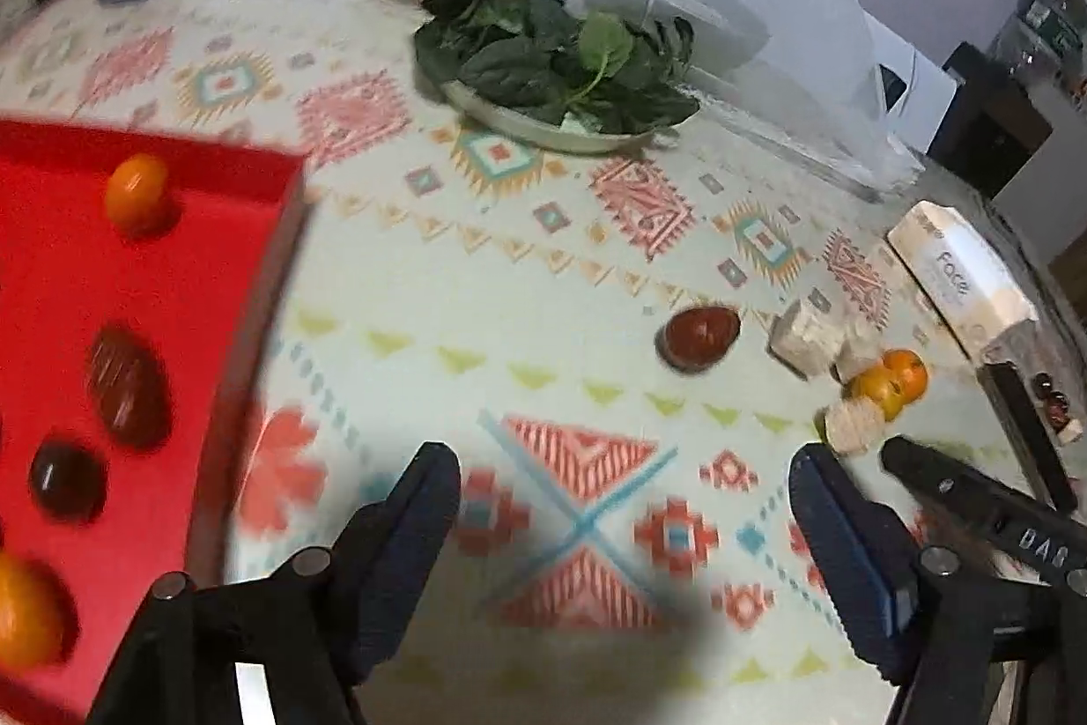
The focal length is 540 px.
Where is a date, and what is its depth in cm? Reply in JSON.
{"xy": [698, 335], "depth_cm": 23.3}
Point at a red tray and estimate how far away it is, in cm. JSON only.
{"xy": [274, 170], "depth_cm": 18.7}
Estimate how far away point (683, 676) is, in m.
0.159
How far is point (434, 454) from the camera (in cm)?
10.1
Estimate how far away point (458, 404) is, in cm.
19.3
